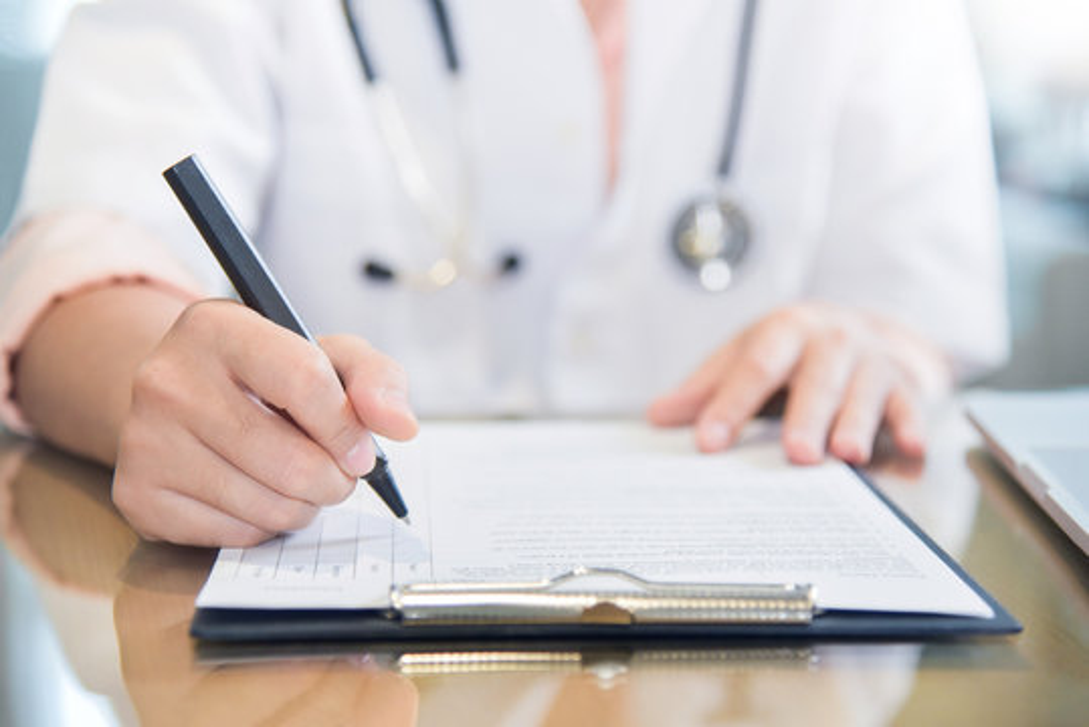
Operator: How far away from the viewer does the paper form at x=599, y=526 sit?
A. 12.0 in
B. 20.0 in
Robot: B. 20.0 in
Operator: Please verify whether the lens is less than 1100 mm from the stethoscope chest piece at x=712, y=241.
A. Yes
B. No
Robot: A. Yes
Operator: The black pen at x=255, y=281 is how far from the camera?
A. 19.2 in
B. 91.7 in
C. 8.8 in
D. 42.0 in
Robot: A. 19.2 in
